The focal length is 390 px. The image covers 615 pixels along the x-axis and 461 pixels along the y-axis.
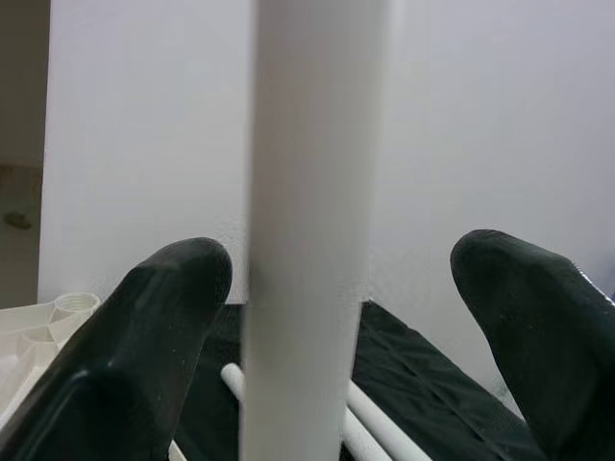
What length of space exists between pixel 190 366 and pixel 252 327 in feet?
0.085

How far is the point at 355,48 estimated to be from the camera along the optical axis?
7.9 cm

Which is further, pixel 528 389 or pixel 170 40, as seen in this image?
pixel 170 40

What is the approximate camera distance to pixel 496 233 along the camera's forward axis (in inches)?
3.65

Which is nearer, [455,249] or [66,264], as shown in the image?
[455,249]

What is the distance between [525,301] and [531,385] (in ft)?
0.050

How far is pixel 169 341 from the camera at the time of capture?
0.214ft

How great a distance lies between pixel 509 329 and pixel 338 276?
0.126ft

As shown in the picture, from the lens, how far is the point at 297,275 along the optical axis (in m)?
0.092

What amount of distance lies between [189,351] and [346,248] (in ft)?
0.136

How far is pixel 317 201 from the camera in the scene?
8.8 centimetres

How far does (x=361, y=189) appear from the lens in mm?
93

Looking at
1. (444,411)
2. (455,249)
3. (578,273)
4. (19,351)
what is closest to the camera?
(578,273)

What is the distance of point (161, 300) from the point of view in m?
0.066

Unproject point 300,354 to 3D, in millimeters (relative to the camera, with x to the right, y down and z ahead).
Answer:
(-3, 32, 100)

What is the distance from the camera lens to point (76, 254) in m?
0.491

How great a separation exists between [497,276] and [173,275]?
0.217 ft

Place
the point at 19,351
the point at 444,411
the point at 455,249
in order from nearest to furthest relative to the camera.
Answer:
the point at 455,249, the point at 19,351, the point at 444,411

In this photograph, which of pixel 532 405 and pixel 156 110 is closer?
pixel 532 405

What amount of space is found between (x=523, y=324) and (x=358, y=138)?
1.96 inches

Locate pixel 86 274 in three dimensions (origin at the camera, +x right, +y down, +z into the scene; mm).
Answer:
(-289, 57, 503)

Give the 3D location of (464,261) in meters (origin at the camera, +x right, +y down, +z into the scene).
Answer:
(0.038, 0.008, 0.095)

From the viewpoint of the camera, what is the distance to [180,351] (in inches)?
2.75
